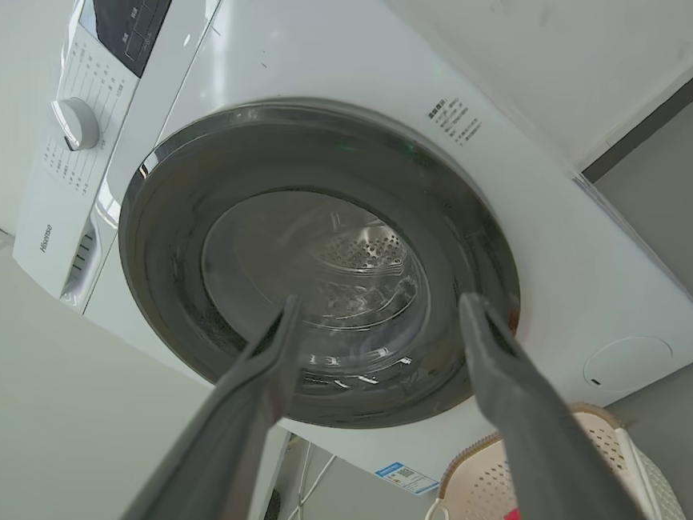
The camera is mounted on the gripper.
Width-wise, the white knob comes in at 1.7 inches.
